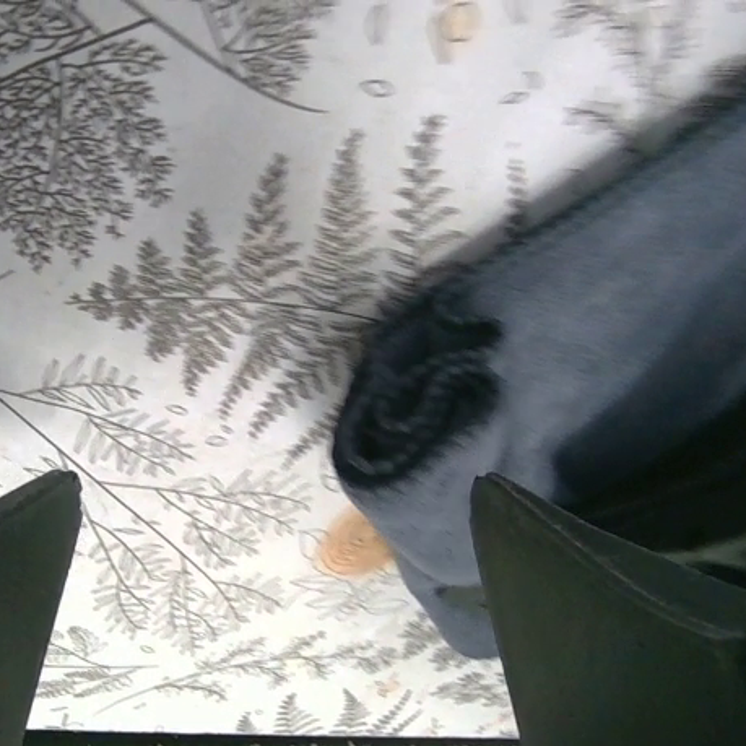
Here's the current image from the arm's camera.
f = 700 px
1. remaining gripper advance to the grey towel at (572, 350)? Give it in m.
0.061
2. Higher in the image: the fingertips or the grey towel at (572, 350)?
the grey towel at (572, 350)
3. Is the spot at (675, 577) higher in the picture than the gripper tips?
no
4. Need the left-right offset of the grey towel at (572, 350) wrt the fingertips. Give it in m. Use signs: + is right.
0.086
